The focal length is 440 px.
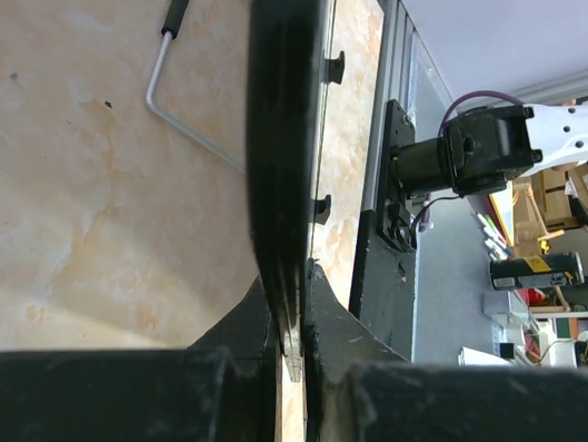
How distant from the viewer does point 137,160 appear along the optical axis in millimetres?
249

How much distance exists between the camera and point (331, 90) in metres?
0.453

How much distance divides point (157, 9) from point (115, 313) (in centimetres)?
19.3

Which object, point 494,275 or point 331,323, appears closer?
point 331,323

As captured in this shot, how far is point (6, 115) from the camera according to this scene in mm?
196

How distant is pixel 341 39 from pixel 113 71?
31.7 centimetres

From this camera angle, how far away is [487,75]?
30.86 inches

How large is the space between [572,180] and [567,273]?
144.43 inches

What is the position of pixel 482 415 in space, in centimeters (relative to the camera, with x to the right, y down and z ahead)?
(1.4, 1.4, 3.2)

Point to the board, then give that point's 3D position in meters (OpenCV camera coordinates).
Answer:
(282, 118), at (-0.001, -0.013, 0.054)

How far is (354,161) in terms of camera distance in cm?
46.9

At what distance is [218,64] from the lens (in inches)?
12.48

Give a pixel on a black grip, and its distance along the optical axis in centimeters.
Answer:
(179, 7), 28.9 centimeters

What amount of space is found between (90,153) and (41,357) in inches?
8.49

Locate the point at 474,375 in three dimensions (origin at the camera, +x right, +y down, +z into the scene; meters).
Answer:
(0.014, 0.012, 0.034)

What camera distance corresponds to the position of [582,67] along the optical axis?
0.729 metres

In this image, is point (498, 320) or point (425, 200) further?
point (498, 320)

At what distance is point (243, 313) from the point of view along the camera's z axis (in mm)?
101

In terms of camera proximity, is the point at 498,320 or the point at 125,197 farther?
the point at 498,320
